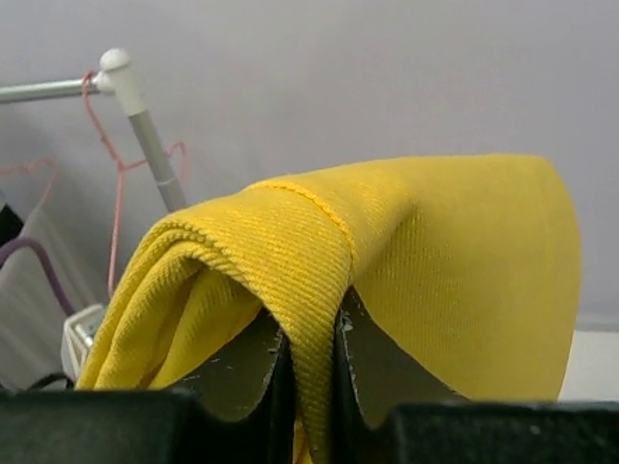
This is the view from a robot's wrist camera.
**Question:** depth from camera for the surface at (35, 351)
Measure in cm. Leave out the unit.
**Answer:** 68.1

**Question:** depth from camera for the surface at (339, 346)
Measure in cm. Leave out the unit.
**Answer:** 9.8

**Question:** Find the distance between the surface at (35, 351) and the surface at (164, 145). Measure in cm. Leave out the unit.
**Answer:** 32.7

